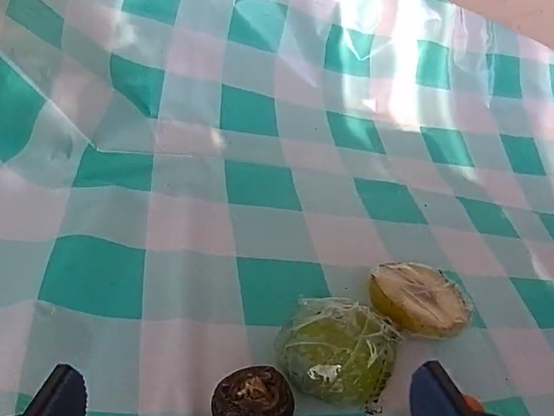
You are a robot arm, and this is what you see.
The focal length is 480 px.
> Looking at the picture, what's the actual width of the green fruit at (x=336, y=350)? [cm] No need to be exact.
6 centimeters
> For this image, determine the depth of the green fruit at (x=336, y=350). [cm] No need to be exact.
22 centimeters
